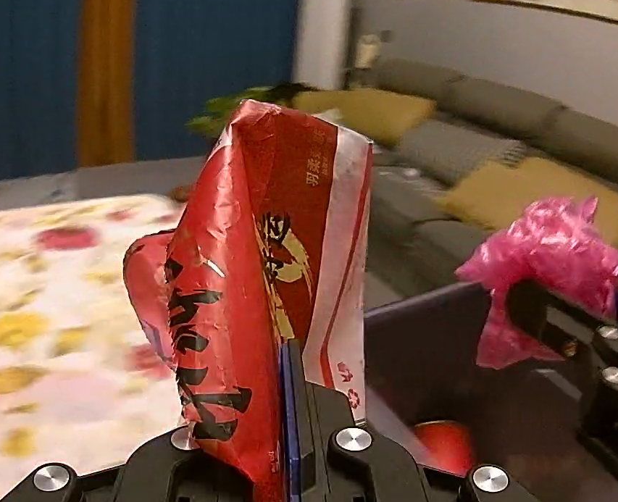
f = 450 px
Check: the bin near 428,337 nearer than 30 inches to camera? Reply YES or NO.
YES
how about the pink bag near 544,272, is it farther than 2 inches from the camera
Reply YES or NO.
YES
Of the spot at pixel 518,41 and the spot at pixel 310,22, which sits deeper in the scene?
It would be the spot at pixel 310,22.
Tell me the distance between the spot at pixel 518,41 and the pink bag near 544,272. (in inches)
Just about 95.4 inches.
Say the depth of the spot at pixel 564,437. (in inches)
Maybe 12.7 inches.
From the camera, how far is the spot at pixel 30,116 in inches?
I'd estimate 92.3 inches.
